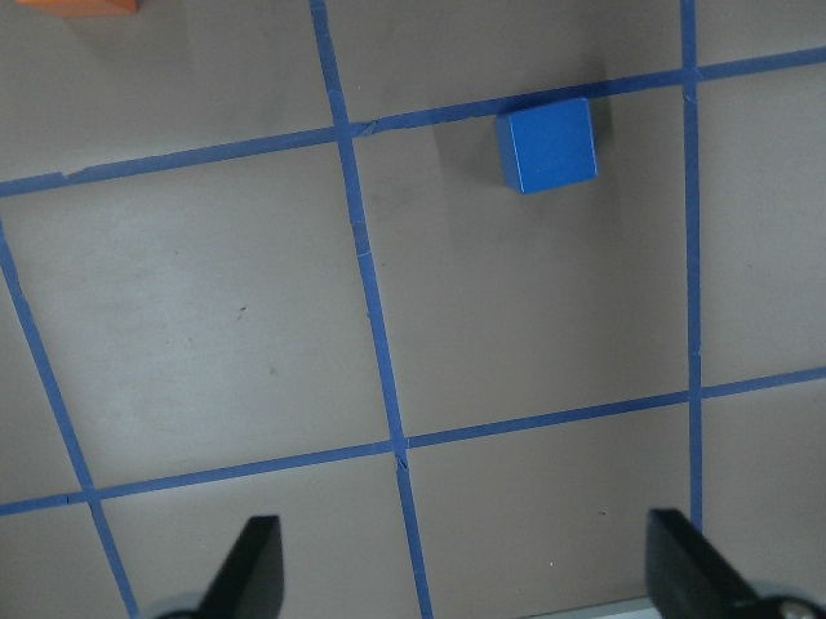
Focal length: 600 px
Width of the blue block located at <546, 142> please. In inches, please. 2.3
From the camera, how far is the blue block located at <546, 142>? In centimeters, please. 36.7
